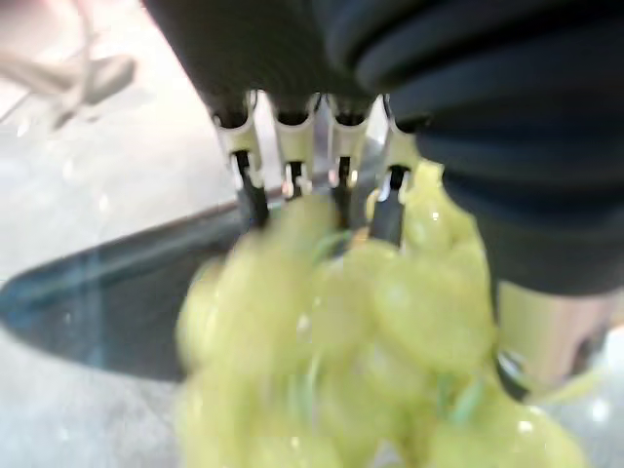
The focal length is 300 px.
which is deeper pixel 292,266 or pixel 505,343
pixel 292,266
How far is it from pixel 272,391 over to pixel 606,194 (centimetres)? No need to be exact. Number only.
10
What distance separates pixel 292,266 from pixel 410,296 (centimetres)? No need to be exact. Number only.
4
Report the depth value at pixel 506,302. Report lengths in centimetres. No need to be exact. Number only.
7
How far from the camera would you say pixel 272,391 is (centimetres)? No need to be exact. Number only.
10
